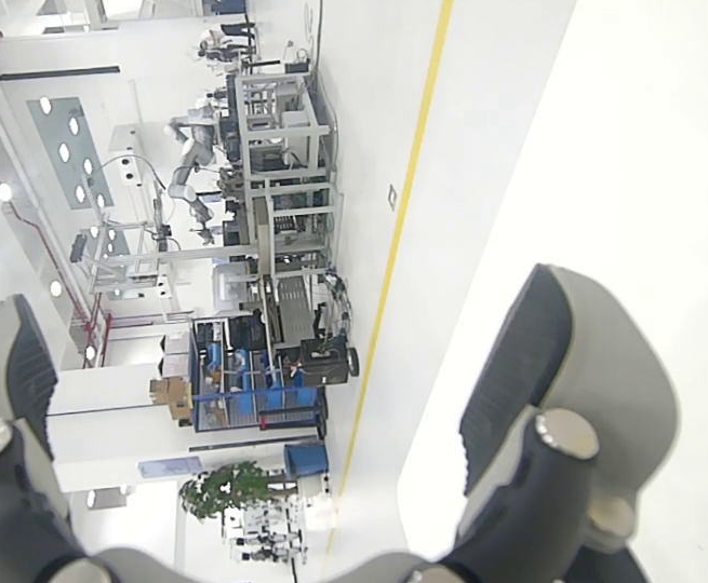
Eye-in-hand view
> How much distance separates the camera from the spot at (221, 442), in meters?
5.56 metres
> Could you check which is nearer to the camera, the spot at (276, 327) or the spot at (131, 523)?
The spot at (276, 327)
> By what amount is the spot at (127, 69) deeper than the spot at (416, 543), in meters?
4.58 metres
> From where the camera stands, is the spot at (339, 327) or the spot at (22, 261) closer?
The spot at (339, 327)
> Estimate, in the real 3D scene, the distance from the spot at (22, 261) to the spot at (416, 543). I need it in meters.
6.45 metres
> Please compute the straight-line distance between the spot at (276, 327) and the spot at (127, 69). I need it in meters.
3.77 metres
